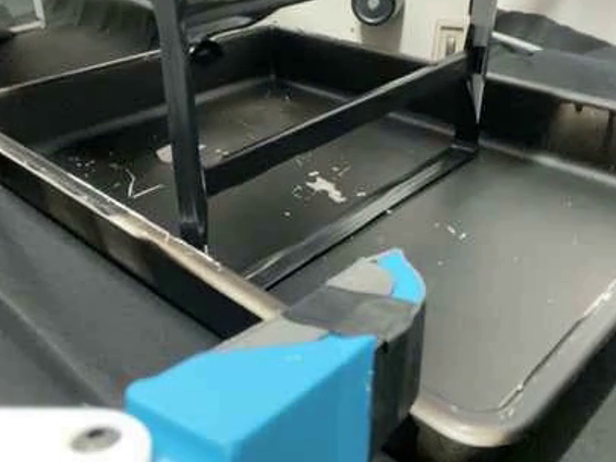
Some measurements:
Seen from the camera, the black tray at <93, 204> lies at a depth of 30.5 centimetres.
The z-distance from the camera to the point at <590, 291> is 31.4 centimetres.
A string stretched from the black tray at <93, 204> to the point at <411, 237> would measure 15.8 centimetres.
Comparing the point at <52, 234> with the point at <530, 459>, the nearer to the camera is the point at <530, 459>.
